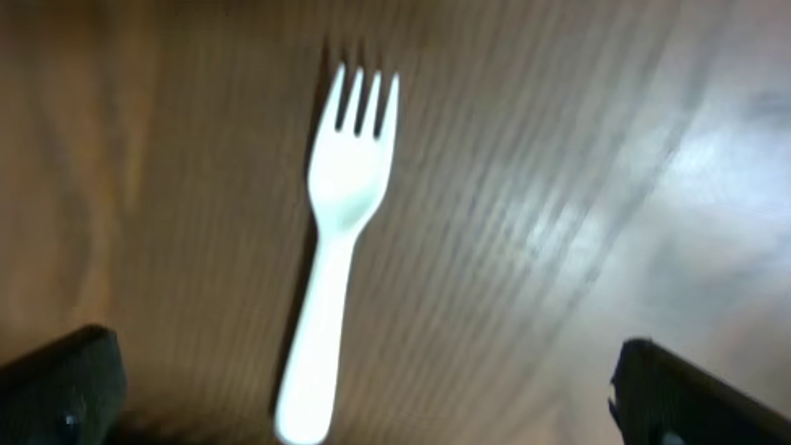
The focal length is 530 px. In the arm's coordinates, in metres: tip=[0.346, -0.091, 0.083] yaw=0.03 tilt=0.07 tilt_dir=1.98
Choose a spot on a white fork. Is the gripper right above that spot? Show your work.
White fork: pixel (348, 174)
Where the gripper would land: (371, 192)
Error right in the picture ≈ -0.008 m
Error up in the picture ≈ 0.006 m
Picture right, in the arm's axes = (cos(yaw), sin(yaw)) = (cos(0.03), sin(0.03)) = (1.000, 0.030)
Picture up, in the arm's axes = (-sin(yaw), cos(yaw)) = (-0.030, 1.000)
Move = error right × picture right + error up × picture up = -0.008 × (1.000, 0.030) + 0.006 × (-0.030, 1.000) = (-0.008, 0.006) m
New position = tip + move = (0.346, -0.091) + (-0.008, 0.006) = (0.338, -0.085) m
Distance to move = √((-0.008)² + 0.006²) = 0.010 m
Lined up (within 0.02 m)? 0.010 < 0.02, so yes
